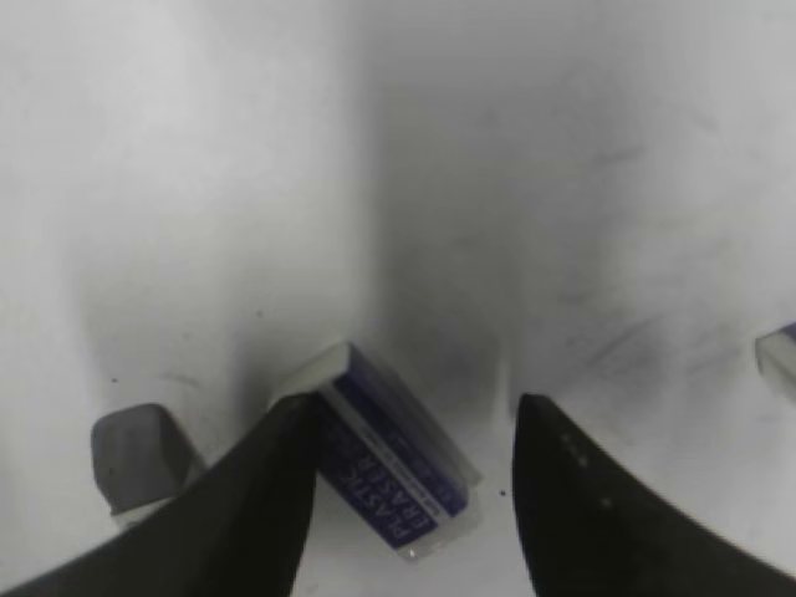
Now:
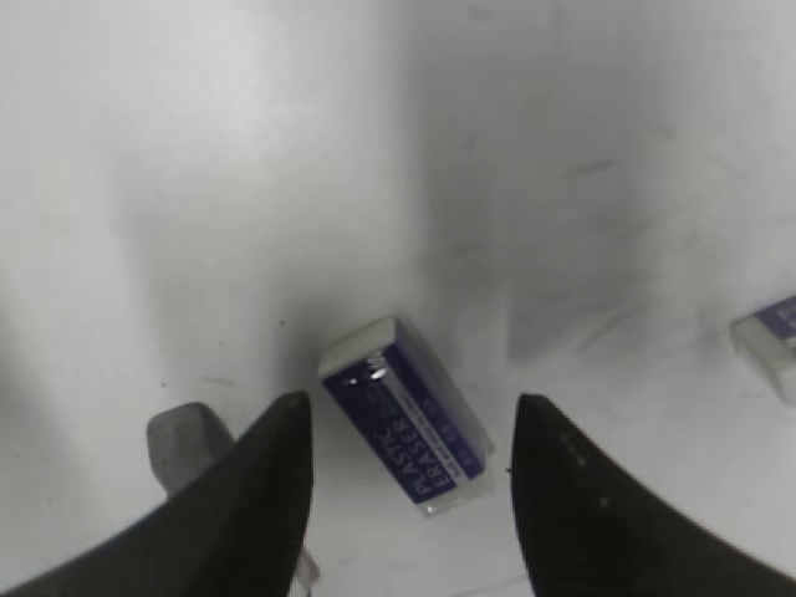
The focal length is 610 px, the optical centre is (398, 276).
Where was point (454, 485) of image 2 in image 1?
[435, 525]
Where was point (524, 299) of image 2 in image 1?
[526, 307]
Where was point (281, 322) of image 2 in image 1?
[236, 329]
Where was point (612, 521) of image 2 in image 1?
on the gripper
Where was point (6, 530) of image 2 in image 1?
out of view
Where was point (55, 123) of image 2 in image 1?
out of view
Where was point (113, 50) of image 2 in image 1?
out of view
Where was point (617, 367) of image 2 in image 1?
[627, 388]
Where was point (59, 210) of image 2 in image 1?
out of view
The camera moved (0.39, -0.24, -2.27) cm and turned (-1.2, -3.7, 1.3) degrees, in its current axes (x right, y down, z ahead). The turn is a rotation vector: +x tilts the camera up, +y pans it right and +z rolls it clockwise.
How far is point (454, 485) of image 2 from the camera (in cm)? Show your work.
In image 1: (435, 525)
Lens distortion: small
Without the rotation = (435, 525) rotated by (1.2, 3.7, -1.3) degrees = (480, 510)
Parallax in x = 480 - 454 = 26 px
Pixels from centre = 480 - 398 = 82 px
Depth = (focal length * move right - pixels from centre * move ahead) / parallax = (610 * 0.39 - 82 * (-2.27)) / 26 = (237.9 - (-186.14)) / 26 = 424.04 / 26 = 16.3 cm
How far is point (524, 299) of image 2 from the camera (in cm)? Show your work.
In image 1: (526, 307)
Lens distortion: small
Without the rotation = (526, 307) rotated by (1.2, 3.7, -1.3) degrees = (568, 291)
Parallax in x = 568 - 524 = 44 px
Pixels from centre = 568 - 398 = 170 px
Depth = (focal length * move right - pixels from centre * move ahead) / parallax = (610 * 0.39 - 170 * (-2.27)) / 44 = (237.9 - (-385.9)) / 44 = 623.8 / 44 = 14.2 cm
